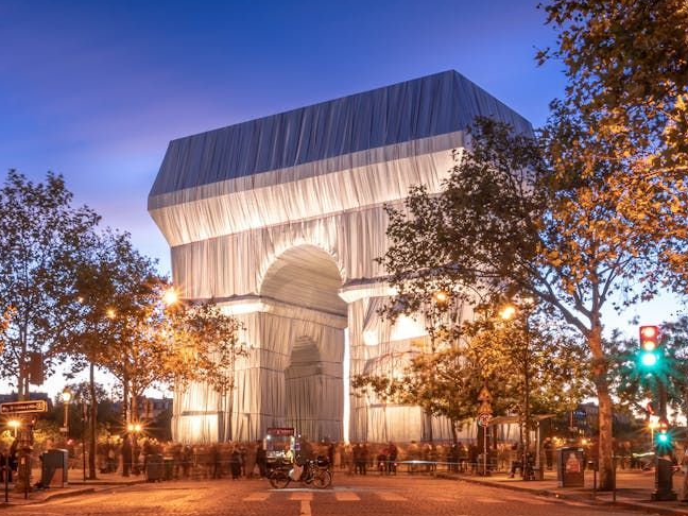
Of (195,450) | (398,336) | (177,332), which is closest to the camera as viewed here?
(177,332)

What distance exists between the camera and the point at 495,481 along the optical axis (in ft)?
137

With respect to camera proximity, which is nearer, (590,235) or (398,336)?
(590,235)

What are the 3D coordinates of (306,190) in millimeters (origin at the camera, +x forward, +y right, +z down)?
(75218, -2536, -4523)

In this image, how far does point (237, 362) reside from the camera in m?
76.6

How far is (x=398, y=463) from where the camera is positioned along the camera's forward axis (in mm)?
56997

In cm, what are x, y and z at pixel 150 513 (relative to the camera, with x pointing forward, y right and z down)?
(1942, -336, 442)

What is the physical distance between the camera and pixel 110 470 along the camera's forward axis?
175ft

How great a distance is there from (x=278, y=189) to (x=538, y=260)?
152 ft

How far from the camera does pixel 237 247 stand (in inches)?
3098

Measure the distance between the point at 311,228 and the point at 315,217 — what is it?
856mm

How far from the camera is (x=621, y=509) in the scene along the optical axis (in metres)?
23.4

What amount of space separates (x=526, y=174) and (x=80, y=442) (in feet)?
174

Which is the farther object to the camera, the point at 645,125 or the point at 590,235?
the point at 590,235

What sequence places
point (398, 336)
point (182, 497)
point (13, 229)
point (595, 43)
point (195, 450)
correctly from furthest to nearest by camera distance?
point (398, 336) > point (195, 450) > point (13, 229) > point (182, 497) > point (595, 43)

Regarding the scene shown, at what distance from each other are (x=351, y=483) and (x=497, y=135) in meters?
13.6

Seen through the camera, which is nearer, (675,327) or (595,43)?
(595,43)

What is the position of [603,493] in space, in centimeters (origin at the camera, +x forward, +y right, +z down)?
(3034, 693, 629)

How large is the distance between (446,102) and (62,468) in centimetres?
4094

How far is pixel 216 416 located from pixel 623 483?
38103mm

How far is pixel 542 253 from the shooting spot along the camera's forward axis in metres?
29.9

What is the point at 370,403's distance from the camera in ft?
224

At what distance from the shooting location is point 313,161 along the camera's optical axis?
74647 millimetres
